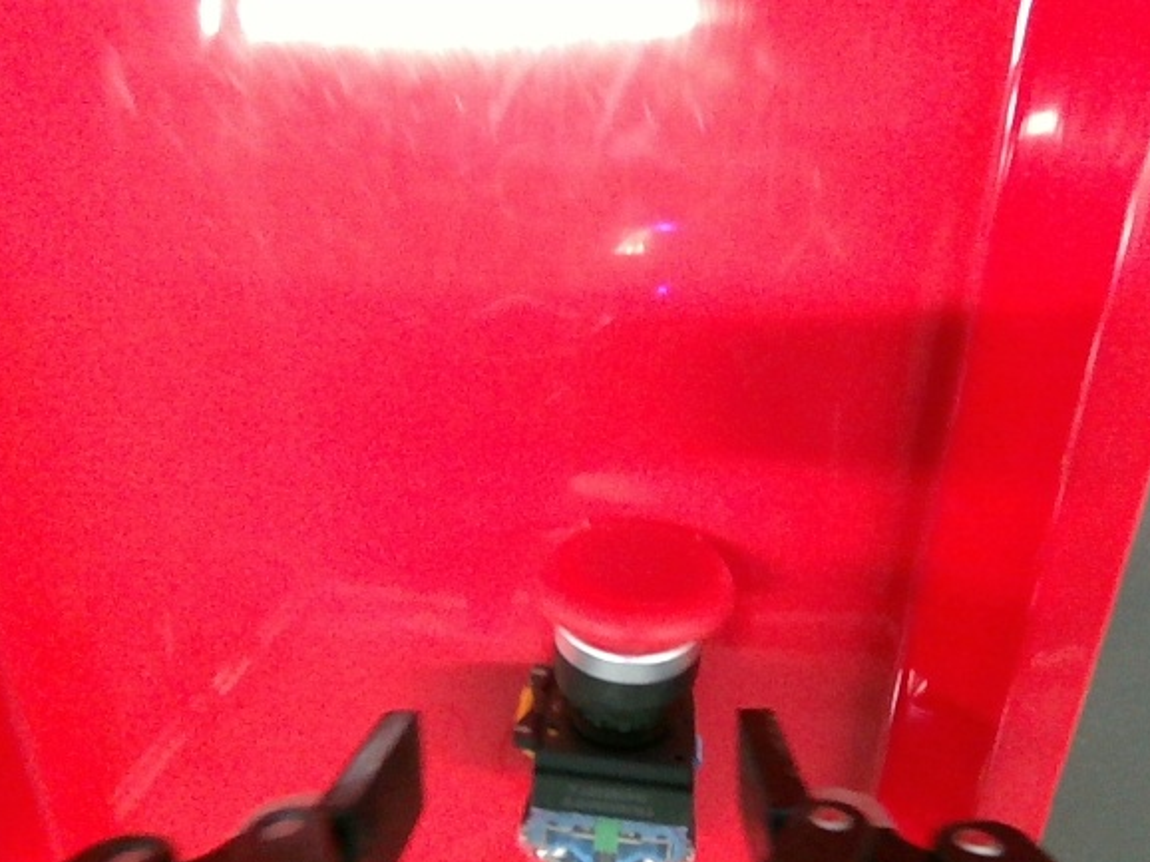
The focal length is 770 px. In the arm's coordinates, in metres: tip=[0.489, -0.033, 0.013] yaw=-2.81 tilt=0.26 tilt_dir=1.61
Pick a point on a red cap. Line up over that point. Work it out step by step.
Red cap: at (633, 586)
Spot straight below the gripper: (580, 778)
Offset right in the image ≈ 0.012 m
Offset up in the image ≈ 0.049 m
Image right, in the arm's axes = (cos(yaw), sin(yaw)) = (cos(-2.81), sin(-2.81)) = (-0.946, -0.326)
Image up, in the arm's axes = (-sin(yaw), cos(yaw)) = (0.326, -0.946)
Move = offset right * image right + offset up * image up = 0.012 * (-0.946, -0.326) + 0.049 * (0.326, -0.946) = (0.005, -0.050) m
New position = tip + move = (0.489, -0.033) + (0.005, -0.050) = (0.494, -0.083) m
Distance to move = sqrt(0.005^2 + (-0.050)^2) = 0.050 m
Lined up to begin with (within 0.02 m)? 0.050 >= 0.02, so no
